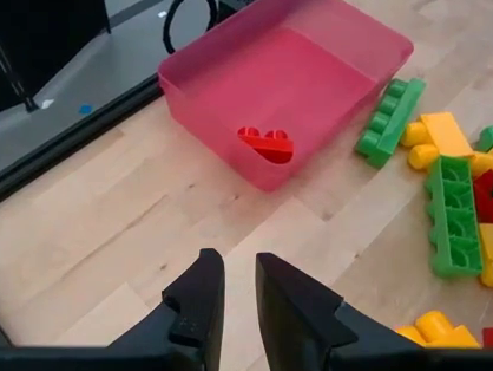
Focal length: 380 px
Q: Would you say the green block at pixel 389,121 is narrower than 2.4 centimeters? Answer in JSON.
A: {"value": false}
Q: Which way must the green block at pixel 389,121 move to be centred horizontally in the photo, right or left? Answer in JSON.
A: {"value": "left"}
